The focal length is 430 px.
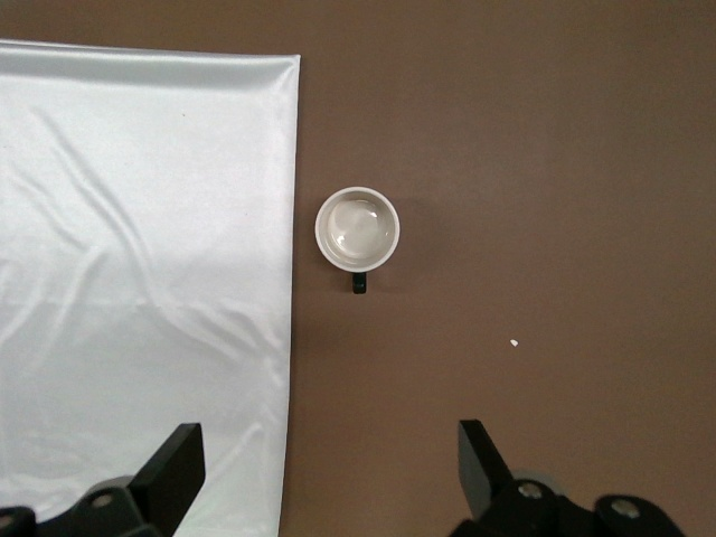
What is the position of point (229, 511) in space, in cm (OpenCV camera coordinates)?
(-19.0, 35.1, 62.3)

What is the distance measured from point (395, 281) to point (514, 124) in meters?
0.251

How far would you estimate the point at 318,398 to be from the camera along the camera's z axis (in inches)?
23.64

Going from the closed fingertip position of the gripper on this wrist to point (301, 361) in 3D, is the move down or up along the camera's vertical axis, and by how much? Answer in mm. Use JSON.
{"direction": "down", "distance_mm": 66}

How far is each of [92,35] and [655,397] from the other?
88.5 cm

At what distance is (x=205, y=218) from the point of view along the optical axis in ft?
1.876

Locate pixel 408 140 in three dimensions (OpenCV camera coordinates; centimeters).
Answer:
(6.2, -16.6, 55.4)

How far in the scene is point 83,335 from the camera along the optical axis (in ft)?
1.953

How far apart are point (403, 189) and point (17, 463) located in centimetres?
67.5

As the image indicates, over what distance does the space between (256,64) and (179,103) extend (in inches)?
4.42

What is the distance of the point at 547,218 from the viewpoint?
0.561m

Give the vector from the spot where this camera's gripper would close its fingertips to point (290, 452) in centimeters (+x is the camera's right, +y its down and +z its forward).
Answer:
(-8.9, 19.9, 44.8)

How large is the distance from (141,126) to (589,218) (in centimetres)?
59.4

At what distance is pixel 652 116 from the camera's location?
541 millimetres

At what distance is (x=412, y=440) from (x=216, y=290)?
1.117ft

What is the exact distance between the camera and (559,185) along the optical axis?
555mm

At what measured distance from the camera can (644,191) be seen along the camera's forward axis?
1.813 feet

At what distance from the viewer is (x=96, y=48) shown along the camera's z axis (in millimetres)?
548

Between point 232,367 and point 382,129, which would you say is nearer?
point 382,129

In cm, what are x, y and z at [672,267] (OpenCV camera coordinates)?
(41.0, -0.3, 56.3)

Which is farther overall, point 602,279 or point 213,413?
point 213,413

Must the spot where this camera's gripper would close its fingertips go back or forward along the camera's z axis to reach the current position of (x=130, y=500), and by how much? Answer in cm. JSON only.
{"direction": "back", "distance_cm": 6.0}

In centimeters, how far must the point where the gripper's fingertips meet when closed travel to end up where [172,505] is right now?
5.9

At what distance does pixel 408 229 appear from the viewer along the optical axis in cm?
56.8
